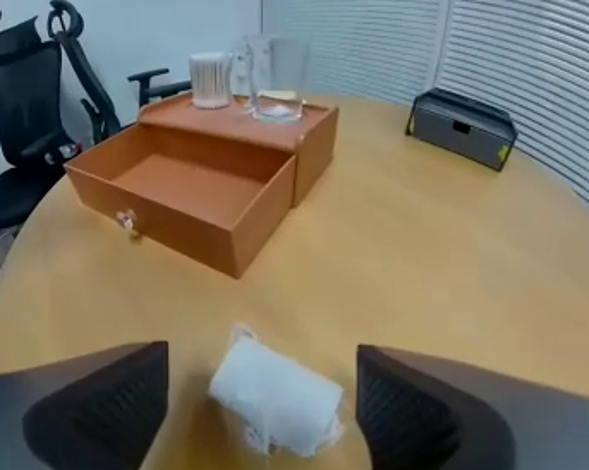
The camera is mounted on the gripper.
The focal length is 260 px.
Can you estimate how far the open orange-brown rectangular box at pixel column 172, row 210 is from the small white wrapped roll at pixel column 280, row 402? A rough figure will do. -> About 147 mm
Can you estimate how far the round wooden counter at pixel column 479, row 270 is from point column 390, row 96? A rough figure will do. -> About 854 mm
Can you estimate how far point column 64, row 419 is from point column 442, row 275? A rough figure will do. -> About 270 mm
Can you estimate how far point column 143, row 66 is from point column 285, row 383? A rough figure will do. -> About 1714 mm
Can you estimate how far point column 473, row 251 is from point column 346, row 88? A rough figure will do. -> About 994 mm
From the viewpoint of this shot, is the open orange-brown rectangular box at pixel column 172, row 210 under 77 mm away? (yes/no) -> No
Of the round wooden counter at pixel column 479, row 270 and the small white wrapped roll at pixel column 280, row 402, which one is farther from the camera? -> The round wooden counter
